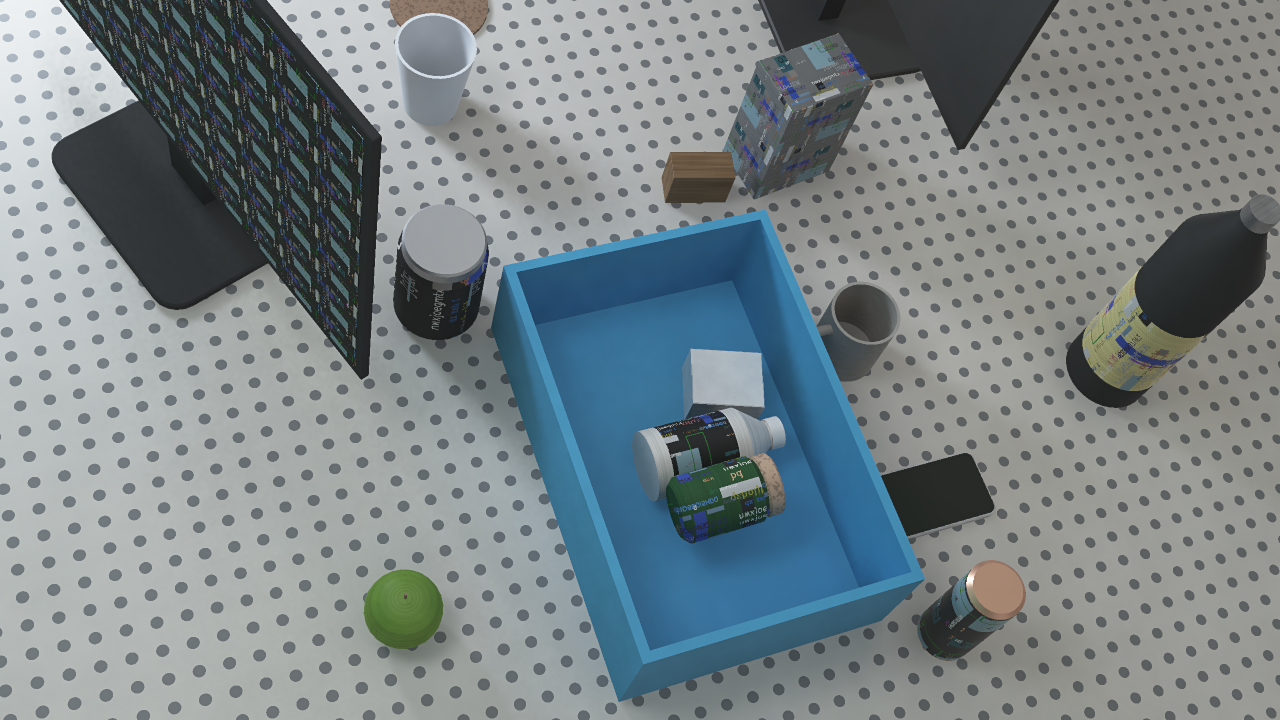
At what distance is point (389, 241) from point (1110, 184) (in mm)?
791

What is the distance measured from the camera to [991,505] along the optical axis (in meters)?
1.504

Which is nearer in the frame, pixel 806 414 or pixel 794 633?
pixel 794 633

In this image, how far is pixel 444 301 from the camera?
1.413 m

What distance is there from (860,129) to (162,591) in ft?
2.836

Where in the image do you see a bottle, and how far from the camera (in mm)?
[700,445], 1410 mm

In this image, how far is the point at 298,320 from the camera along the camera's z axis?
1.470m

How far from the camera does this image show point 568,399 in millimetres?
1480

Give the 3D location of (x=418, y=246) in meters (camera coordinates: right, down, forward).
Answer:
(-0.197, -0.101, 1.387)

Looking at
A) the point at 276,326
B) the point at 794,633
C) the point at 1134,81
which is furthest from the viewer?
the point at 1134,81

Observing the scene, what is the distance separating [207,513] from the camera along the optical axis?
1.371 m

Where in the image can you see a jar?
(725, 497)

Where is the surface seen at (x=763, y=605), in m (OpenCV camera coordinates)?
(0.113, 0.224, 1.422)

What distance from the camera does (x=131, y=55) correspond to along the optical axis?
1.378 m

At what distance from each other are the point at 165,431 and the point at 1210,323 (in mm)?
953

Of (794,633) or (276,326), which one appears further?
(276,326)

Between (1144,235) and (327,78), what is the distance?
0.997 meters

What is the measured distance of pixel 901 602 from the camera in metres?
1.451

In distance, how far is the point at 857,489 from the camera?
4.597ft
